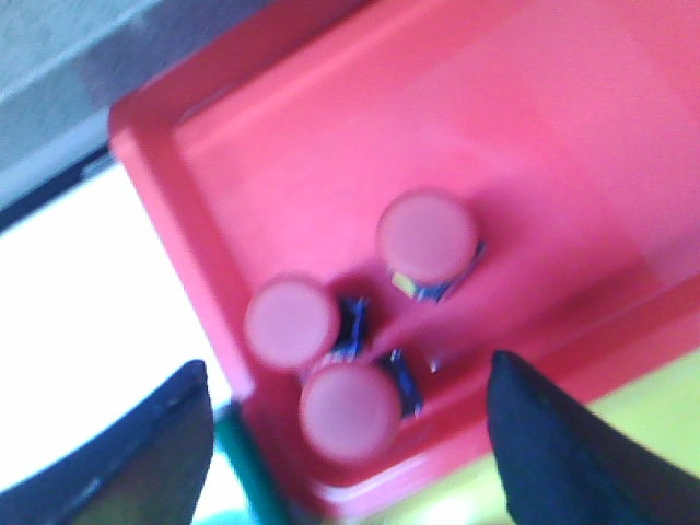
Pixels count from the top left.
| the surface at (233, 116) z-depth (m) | 0.308 |
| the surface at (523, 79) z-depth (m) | 0.275 |
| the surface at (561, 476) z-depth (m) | 0.082 |
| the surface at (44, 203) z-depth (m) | 0.327 |
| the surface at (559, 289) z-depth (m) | 0.257 |
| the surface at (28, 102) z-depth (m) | 0.249 |
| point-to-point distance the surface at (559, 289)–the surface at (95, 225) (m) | 0.261 |
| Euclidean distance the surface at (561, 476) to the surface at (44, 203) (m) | 0.334 |
